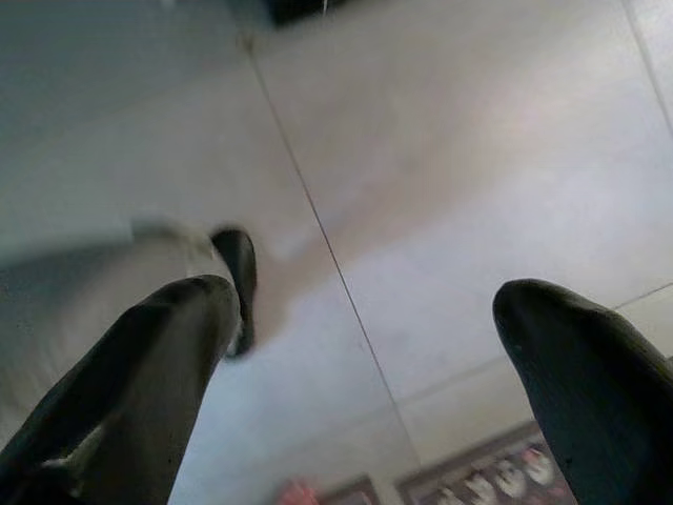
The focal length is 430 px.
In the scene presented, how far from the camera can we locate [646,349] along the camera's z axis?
0.066 m

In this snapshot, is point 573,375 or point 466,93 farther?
point 466,93

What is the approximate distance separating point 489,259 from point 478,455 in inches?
11.31

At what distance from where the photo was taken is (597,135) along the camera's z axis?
628mm

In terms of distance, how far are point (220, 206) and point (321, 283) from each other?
7.13 inches

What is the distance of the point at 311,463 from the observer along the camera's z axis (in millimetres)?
640

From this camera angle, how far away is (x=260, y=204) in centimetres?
60.6

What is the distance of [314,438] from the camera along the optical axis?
638 millimetres

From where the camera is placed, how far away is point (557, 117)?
62.2cm

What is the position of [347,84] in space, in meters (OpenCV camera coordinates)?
(0.015, -0.232, 0.594)

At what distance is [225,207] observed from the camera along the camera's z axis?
60.3 centimetres

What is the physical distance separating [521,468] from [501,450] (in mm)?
35

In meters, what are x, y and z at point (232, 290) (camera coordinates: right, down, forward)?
(-0.027, 0.011, 0.111)

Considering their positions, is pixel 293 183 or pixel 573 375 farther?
pixel 293 183

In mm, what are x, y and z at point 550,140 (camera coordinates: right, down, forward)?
(315, -162, 623)

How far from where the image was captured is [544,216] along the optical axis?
631 millimetres

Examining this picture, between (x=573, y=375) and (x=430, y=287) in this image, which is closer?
(x=573, y=375)

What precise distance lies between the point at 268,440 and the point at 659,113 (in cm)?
76.1

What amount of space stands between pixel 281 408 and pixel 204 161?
1.235 feet

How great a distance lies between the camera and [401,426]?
0.643 metres

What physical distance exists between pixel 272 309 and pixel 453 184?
0.320m
